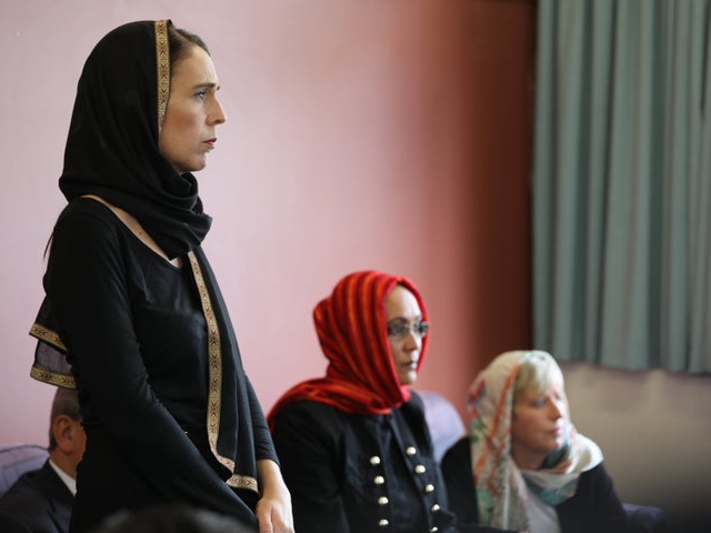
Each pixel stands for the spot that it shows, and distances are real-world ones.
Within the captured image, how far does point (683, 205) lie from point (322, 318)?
2741 millimetres

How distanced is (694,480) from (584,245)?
7708 mm

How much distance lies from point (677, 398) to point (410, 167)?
135 centimetres

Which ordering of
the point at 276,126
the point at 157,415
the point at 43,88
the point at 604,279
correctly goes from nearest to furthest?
the point at 157,415, the point at 43,88, the point at 276,126, the point at 604,279

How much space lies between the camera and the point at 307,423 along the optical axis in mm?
5679

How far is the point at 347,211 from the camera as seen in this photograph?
314 inches

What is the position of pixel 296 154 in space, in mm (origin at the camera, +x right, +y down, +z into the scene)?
(-193, -363, 7539)

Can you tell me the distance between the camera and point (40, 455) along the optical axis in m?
5.46

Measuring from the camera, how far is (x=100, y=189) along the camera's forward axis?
3.57 m

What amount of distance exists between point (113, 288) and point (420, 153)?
5346 mm

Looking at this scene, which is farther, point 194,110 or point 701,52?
point 701,52

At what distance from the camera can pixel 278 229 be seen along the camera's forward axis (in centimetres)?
741

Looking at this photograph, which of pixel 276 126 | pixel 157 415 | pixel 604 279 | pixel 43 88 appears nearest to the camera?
pixel 157 415

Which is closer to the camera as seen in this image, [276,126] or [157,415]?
[157,415]

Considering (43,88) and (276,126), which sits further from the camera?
(276,126)

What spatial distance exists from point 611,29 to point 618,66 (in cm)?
22

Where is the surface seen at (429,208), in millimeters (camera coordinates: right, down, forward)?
(281, -222, 8821)

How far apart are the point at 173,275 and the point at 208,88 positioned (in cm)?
31

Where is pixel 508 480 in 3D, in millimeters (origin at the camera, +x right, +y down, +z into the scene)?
(425, 595, 6446)

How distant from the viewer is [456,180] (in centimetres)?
910

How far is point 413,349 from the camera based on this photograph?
6.04 metres

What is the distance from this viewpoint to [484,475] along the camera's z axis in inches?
254

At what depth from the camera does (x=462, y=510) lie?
642 cm
